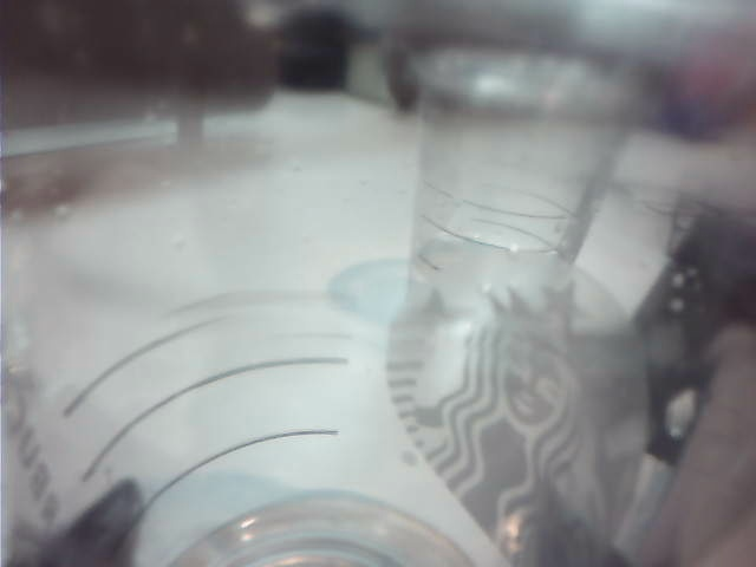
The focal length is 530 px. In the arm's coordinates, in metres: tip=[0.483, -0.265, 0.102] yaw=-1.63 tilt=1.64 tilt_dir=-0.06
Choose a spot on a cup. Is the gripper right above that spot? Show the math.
Cup: at (236, 390)
Going straight down, the gripper lands: below the image
Gap right in the image ≈ -0.048 m
Gap up in the image ≈ 0.105 m
Image right, in the arm's axes = (cos(yaw), sin(yaw)) = (cos(-1.63), sin(-1.63)) = (-0.059, -0.998)
Image up, in the arm's axes = (-sin(yaw), cos(yaw)) = (0.998, -0.059)
Move = gap right · image right + gap up · image up = -0.048 · (-0.059, -0.998) + 0.105 · (0.998, -0.059) = (0.108, 0.042) m
New position = tip + move = (0.483, -0.265) + (0.108, 0.042) = (0.591, -0.223) m
Distance to move = √(0.108² + 0.042²) = 0.116 m
Lined up (within 0.02 m)? 0.116 ≥ 0.02, so no
